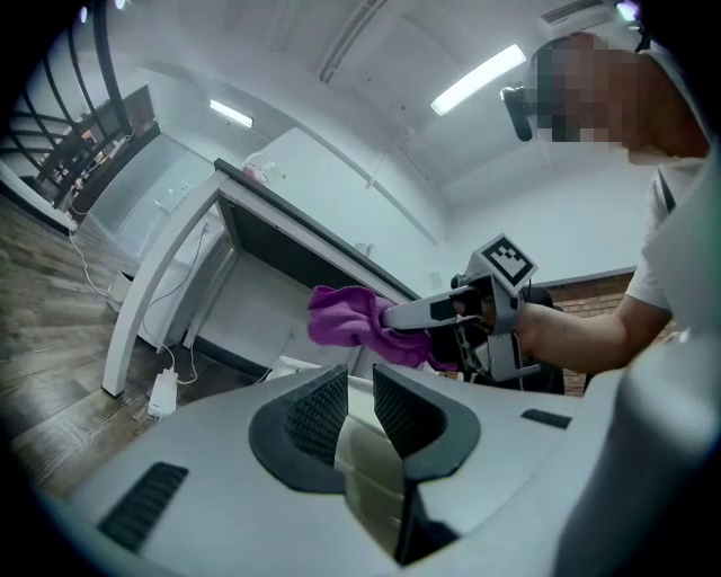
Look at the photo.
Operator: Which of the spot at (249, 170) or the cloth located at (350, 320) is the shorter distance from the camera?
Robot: The cloth located at (350, 320)
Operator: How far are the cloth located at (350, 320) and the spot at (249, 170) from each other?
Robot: ~1190 millimetres
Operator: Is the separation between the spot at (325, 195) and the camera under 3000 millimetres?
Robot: Yes
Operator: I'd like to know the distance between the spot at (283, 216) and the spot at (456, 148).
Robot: ~2662 millimetres
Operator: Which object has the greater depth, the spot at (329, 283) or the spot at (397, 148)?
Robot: The spot at (397, 148)
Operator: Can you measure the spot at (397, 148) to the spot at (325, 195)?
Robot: ~1626 millimetres
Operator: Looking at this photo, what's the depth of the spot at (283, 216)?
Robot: ~473 millimetres
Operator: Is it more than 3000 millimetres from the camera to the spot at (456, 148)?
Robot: No
